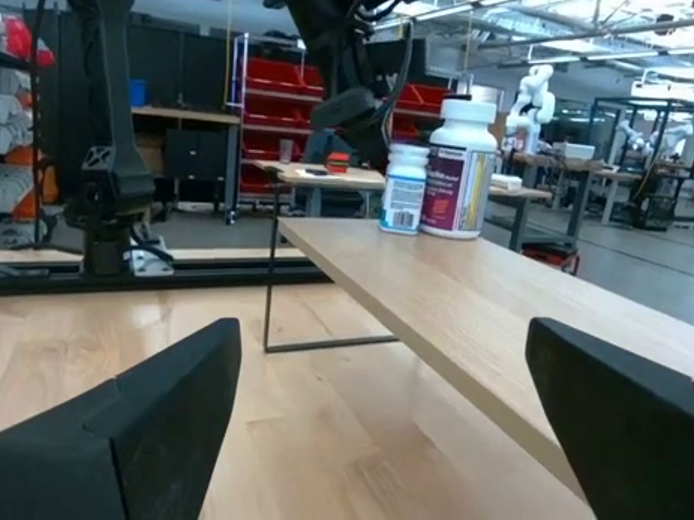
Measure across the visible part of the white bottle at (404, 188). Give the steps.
Real size ≈ 3.5 cm
Edges: (386, 186), (423, 191)
Size in the image = √((423 − 386)² + (191 − 186)²) = 37 px
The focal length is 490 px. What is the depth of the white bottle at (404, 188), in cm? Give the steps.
Depth = focal length × real size ÷ size in the image = 490 × 3.5 ÷ 37 = 46.4 cm
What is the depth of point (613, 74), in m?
4.929
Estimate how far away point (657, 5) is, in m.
4.644
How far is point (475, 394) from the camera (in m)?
0.208
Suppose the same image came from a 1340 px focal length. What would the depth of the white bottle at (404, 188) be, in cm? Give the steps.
Depth = focal length × real size ÷ size in the image = 1340 × 3.5 ÷ 37 = 126.8 cm
